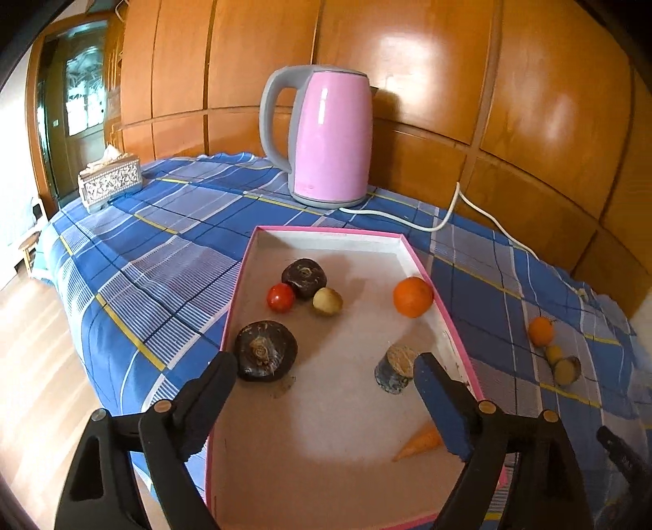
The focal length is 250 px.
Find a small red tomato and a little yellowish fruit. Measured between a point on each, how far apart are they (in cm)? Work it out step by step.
Small red tomato: pixel (281, 297), depth ≈ 21.9 cm
Little yellowish fruit: pixel (327, 301), depth ≈ 21.9 cm
Offset across the image ≈ 4.0 cm
Depth offset = 21.9 − 21.9 = 0.0 cm
Total distance = √(offset across the image² + depth offset²) = √(4.0² + 0.0²) = 4.0 cm
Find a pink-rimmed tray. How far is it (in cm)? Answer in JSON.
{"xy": [455, 334], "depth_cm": 19.3}
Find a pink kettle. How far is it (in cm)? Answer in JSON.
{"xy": [331, 135], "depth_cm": 33.6}
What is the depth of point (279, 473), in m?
0.126
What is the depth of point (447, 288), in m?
0.293
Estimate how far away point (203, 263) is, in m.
0.280
